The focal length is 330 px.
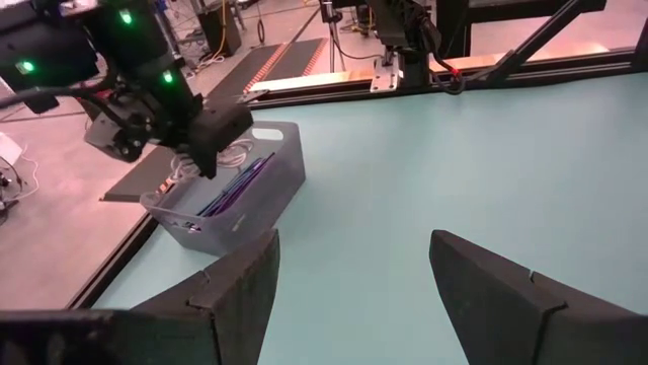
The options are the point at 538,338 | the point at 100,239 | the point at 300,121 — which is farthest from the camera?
the point at 100,239

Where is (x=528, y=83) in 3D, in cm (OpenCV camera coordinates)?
(36.4, -18.5, 58.8)

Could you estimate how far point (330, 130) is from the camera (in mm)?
625

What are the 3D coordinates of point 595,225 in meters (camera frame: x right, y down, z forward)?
(0.316, 0.047, 0.381)

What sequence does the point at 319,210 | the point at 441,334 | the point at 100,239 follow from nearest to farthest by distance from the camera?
1. the point at 441,334
2. the point at 319,210
3. the point at 100,239

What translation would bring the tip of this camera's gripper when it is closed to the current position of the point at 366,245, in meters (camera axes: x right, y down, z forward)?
(0.039, 0.056, 0.302)

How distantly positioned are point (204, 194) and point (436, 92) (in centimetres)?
47.5

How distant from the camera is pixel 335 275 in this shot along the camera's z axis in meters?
0.387

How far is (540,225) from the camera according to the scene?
39.4 cm

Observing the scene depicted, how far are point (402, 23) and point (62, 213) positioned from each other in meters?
2.441

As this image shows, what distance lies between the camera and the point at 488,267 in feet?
0.253

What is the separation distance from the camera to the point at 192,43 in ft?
12.031

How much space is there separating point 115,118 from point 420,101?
52.1 centimetres

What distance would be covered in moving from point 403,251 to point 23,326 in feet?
1.270

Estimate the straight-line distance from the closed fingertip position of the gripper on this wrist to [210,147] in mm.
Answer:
262

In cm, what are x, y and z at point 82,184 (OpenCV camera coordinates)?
(-174.1, -1.3, 231.0)

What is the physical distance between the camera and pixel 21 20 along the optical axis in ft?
0.784

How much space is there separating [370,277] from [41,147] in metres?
3.700

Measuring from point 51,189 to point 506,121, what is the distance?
2929 mm

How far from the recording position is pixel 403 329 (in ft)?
1.063

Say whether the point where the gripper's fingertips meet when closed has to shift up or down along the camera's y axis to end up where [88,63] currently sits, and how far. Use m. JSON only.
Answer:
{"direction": "up", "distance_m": 0.121}

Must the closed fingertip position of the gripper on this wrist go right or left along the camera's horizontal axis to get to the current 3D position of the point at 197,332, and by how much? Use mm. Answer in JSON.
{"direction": "left", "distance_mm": 31}

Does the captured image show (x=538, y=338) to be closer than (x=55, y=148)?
Yes

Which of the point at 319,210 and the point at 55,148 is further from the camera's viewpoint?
the point at 55,148

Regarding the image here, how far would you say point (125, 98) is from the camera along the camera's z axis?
0.300 metres

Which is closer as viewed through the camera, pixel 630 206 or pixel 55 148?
pixel 630 206

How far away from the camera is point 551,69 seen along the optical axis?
1.998 ft
